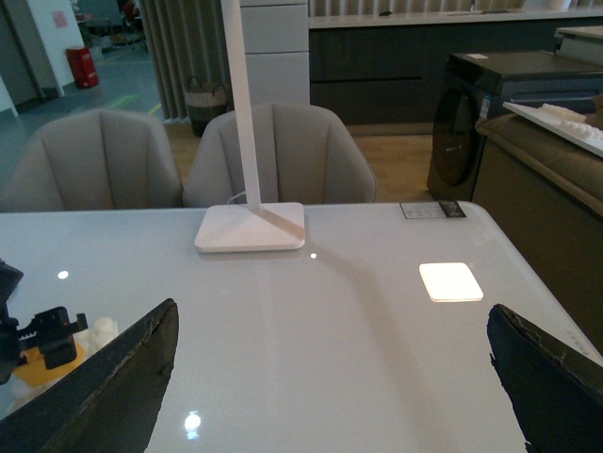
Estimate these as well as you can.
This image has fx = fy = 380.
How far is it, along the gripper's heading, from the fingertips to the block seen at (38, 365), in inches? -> 7.2 in
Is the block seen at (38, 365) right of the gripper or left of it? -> Left
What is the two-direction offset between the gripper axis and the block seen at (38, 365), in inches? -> 10.9 in to the left, 9.4 in down
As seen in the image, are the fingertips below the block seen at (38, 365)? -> No
